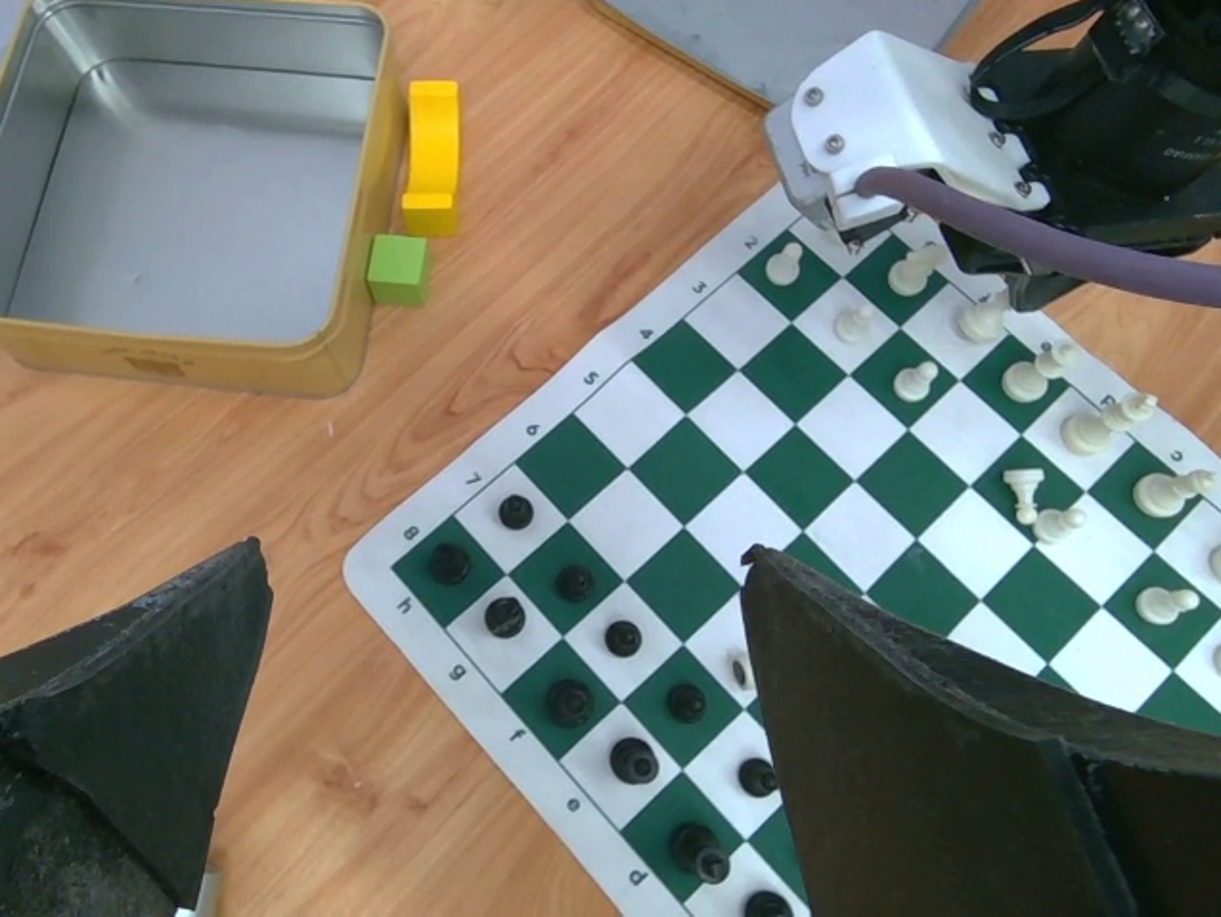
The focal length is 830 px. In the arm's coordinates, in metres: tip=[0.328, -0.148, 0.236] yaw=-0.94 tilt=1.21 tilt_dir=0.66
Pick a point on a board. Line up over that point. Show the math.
Board: pixel (720, 433)
Where the gripper would land: (541, 665)
Gap right in the picture ≈ 0.084 m
Gap up in the picture ≈ 0.105 m
Picture right, in the arm's axes = (cos(yaw), sin(yaw)) = (cos(-0.94), sin(-0.94)) = (0.590, -0.808)
Picture up, in the arm's axes = (-sin(yaw), cos(yaw)) = (0.808, 0.590)
Move = gap right * picture right + gap up * picture up = 0.084 * (0.590, -0.808) + 0.105 * (0.808, 0.590) = (0.134, -0.006) m
Goal = tip + move = (0.328, -0.148) + (0.134, -0.006) = (0.462, -0.154) m
Distance to move = sqrt(0.134^2 + (-0.006)^2) = 0.134 m
Already lined up (within 0.02 m)? 0.134 >= 0.02, so no
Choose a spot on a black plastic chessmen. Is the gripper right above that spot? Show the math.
Black plastic chessmen: pixel (697, 850)
Where the gripper would land: (541, 665)
Gap right in the picture ≈ 0.063 m
Gap up in the picture ≈ -0.073 m
Picture right, in the arm's axes = (cos(yaw), sin(yaw)) = (cos(-0.94), sin(-0.94)) = (0.590, -0.808)
Picture up, in the arm's axes = (-sin(yaw), cos(yaw)) = (0.808, 0.590)
Move = gap right * picture right + gap up * picture up = 0.063 * (0.590, -0.808) + (-0.073) * (0.808, 0.590) = (-0.022, -0.094) m
Goal = tip + move = (0.328, -0.148) + (-0.022, -0.094) = (0.306, -0.242) m
Distance to move = sqrt((-0.022)^2 + (-0.094)^2) = 0.097 m
Lined up (within 0.02 m)? 0.097 >= 0.02, so no
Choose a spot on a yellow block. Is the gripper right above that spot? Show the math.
Yellow block: pixel (433, 94)
Where the gripper would land: (541, 665)
Gap right in the picture ≈ -0.052 m
Gap up in the picture ≈ 0.278 m
Picture right, in the arm's axes = (cos(yaw), sin(yaw)) = (cos(-0.94), sin(-0.94)) = (0.590, -0.808)
Picture up, in the arm's axes = (-sin(yaw), cos(yaw)) = (0.808, 0.590)
Move = gap right * picture right + gap up * picture up = -0.052 * (0.590, -0.808) + 0.278 * (0.808, 0.590) = (0.194, 0.206) m
Goal = tip + move = (0.328, -0.148) + (0.194, 0.206) = (0.522, 0.058) m
Distance to move = sqrt(0.194^2 + 0.206^2) = 0.283 m
Lined up (within 0.02 m)? 0.283 >= 0.02, so no
